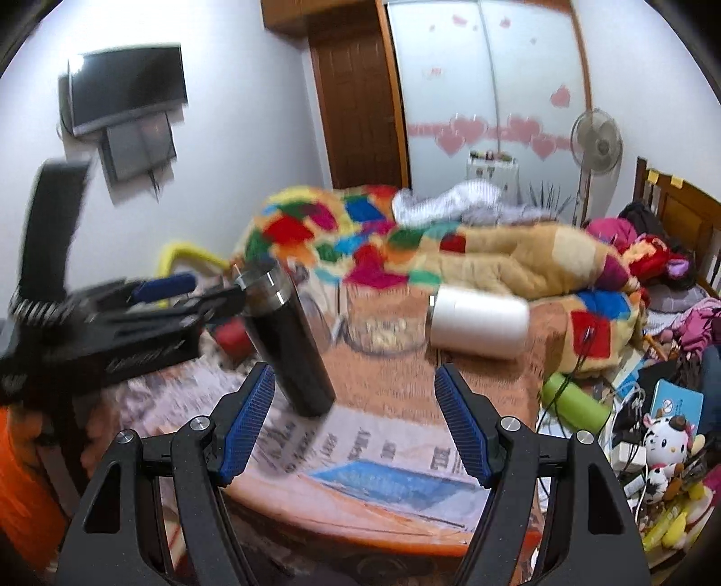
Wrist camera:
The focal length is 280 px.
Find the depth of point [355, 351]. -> 16.6in
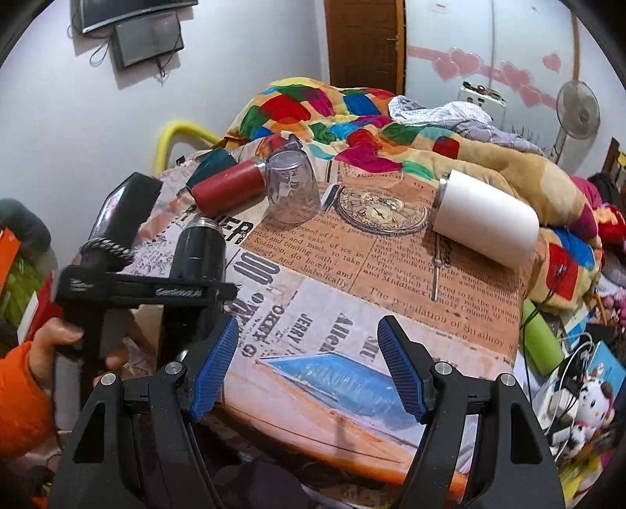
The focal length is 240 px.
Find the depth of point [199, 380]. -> 2.9in
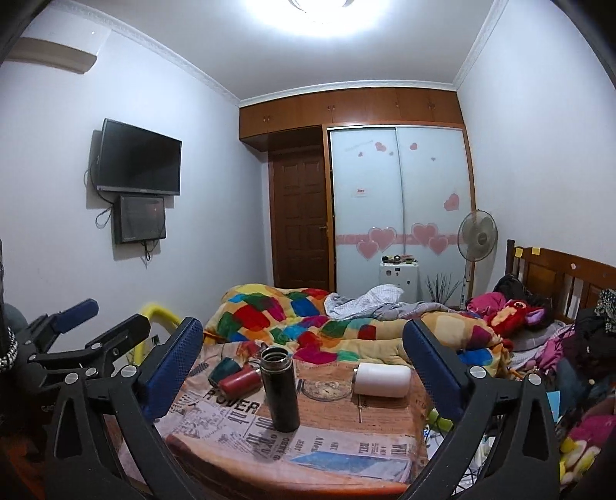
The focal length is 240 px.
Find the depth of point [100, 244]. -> 39.6in
